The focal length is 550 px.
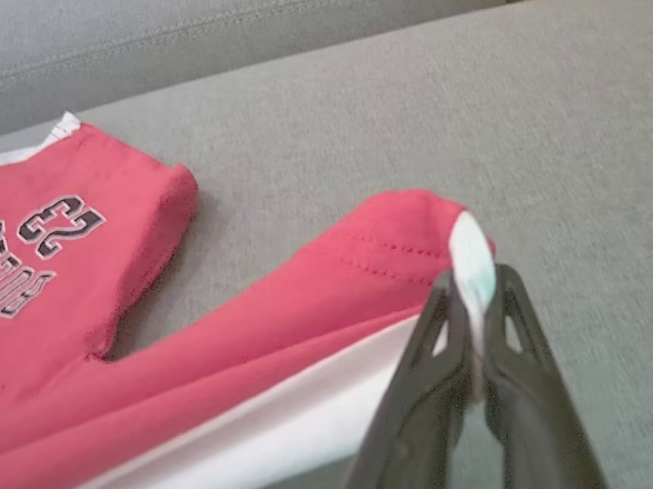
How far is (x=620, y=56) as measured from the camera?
284mm

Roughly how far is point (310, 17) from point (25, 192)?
264 mm

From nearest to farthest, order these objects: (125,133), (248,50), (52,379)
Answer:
1. (52,379)
2. (125,133)
3. (248,50)

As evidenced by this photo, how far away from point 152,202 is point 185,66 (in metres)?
0.265

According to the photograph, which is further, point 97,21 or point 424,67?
point 97,21

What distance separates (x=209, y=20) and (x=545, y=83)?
311 millimetres

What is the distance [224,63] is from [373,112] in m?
0.237

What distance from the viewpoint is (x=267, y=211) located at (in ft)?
0.917

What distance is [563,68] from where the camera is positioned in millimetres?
288

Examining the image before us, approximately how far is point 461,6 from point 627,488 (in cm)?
42.4

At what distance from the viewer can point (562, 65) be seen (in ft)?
0.956

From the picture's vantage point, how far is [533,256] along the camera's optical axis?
22.1cm

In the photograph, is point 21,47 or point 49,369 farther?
point 21,47

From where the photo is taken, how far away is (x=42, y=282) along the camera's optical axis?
0.277 meters

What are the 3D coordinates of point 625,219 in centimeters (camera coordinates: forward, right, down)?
(21.8, 13.0, -1.1)

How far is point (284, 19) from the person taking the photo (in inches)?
18.85

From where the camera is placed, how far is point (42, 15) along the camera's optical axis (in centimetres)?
53.4

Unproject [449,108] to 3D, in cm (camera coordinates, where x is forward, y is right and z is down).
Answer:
(29.1, 6.6, -7.4)

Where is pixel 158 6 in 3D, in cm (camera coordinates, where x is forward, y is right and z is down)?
(50.1, -13.6, -20.0)

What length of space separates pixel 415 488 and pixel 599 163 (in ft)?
0.731

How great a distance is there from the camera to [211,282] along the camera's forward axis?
26.2 cm

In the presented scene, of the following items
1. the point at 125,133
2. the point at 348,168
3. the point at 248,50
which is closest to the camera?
the point at 348,168
